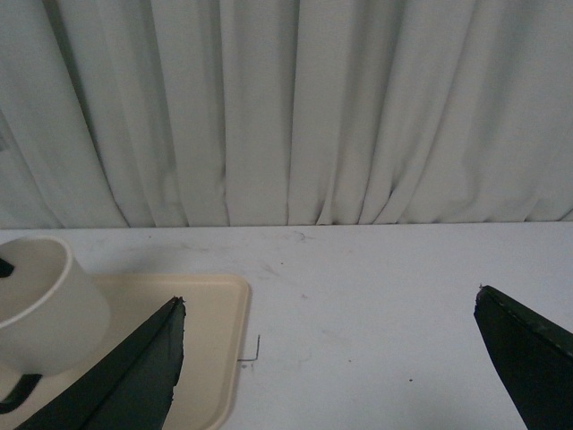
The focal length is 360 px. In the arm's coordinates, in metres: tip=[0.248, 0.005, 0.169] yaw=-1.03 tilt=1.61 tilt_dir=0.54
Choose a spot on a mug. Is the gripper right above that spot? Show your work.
Mug: at (45, 305)
Where the gripper would land: below the picture
Error right in the picture ≈ -0.203 m
Error up in the picture ≈ 0.140 m
Picture right, in the arm's axes = (cos(yaw), sin(yaw)) = (cos(-1.03), sin(-1.03)) = (0.515, -0.857)
Picture up, in the arm's axes = (-sin(yaw), cos(yaw)) = (0.857, 0.515)
Move = error right × picture right + error up × picture up = -0.203 × (0.515, -0.857) + 0.140 × (0.857, 0.515) = (0.015, 0.246) m
Goal = tip + move = (0.248, 0.005) + (0.015, 0.246) = (0.263, 0.251) m
Distance to move = √(0.015² + 0.246²) = 0.246 m
Lined up (within 0.02 m)? 0.246 ≥ 0.02, so no
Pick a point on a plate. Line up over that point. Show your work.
Plate: at (211, 340)
Where the gripper would land: below the picture
Error right in the picture ≈ -0.099 m
Error up in the picture ≈ 0.217 m
Picture right, in the arm's axes = (cos(yaw), sin(yaw)) = (cos(-1.03), sin(-1.03)) = (0.515, -0.857)
Picture up, in the arm's axes = (-sin(yaw), cos(yaw)) = (0.857, 0.515)
Move = error right × picture right + error up × picture up = -0.099 × (0.515, -0.857) + 0.217 × (0.857, 0.515) = (0.135, 0.197) m
Goal = tip + move = (0.248, 0.005) + (0.135, 0.197) = (0.383, 0.202) m
Distance to move = √(0.135² + 0.197²) = 0.239 m
Lined up before moving (within 0.02 m)? 0.239 ≥ 0.02, so no
